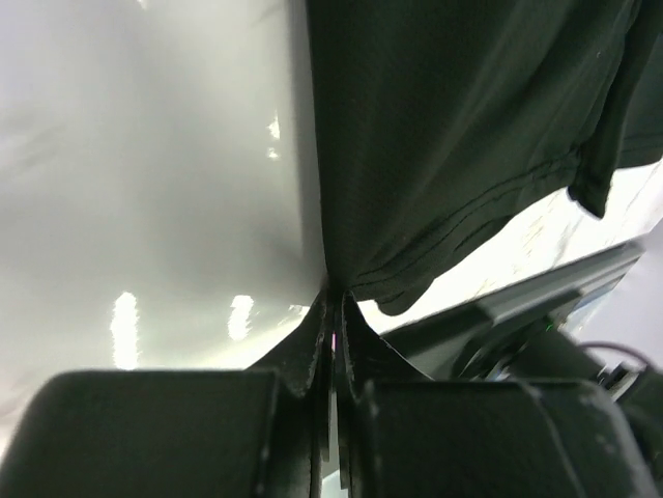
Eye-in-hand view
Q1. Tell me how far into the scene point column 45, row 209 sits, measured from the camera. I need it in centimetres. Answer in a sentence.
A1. Measured from the camera, point column 45, row 209 is 7.5 cm away.

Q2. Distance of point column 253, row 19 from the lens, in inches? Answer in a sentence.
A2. Point column 253, row 19 sits 3.0 in from the camera.

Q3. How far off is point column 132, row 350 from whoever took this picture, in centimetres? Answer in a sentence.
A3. Looking through the camera, point column 132, row 350 is about 11.0 cm away.

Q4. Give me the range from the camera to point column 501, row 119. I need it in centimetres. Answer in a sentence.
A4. Along the camera's viewing axis, point column 501, row 119 is 15.1 cm out.

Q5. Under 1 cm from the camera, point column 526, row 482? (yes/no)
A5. No

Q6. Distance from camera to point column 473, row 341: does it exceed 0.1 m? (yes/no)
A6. Yes

